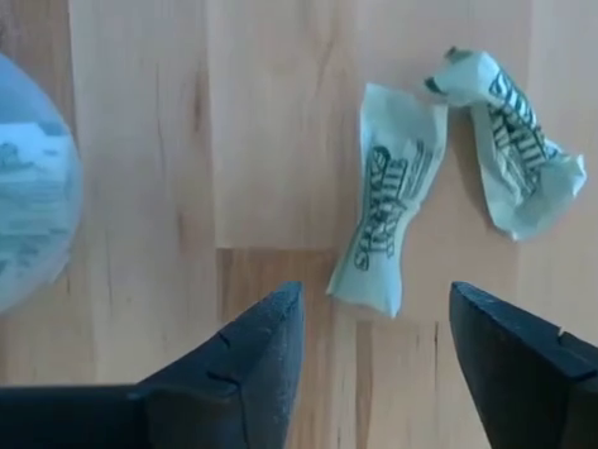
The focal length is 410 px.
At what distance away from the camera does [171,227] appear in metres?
0.13

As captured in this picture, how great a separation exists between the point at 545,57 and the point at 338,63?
5.7cm

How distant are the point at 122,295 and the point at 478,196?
0.12 metres

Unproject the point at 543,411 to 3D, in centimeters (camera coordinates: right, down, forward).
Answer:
(4.0, 3.0, 6.2)

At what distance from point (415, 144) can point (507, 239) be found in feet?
0.13

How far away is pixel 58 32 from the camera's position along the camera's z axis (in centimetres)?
13.4

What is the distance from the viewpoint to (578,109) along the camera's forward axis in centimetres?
10.5

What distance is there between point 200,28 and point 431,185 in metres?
0.08

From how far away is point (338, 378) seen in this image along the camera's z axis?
0.13 metres

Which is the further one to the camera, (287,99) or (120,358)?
(120,358)

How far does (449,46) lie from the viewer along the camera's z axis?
110 mm

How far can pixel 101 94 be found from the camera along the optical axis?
0.13 m

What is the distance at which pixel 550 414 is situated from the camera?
6.0cm

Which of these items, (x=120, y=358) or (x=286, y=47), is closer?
(x=286, y=47)

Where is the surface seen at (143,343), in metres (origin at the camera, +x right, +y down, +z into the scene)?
(-0.051, 0.039, 0.141)

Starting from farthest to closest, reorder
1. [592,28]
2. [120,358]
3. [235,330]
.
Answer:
1. [120,358]
2. [592,28]
3. [235,330]

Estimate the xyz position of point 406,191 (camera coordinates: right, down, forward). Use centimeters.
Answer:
(3.0, -0.9, 11.0)

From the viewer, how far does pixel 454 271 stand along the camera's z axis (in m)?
0.12

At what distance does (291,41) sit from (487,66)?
0.06 m

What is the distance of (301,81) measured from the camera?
0.12 m

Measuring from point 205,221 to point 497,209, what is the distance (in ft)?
0.29

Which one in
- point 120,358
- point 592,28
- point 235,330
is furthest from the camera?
point 120,358

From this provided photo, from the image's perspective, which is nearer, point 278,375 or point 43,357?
point 278,375
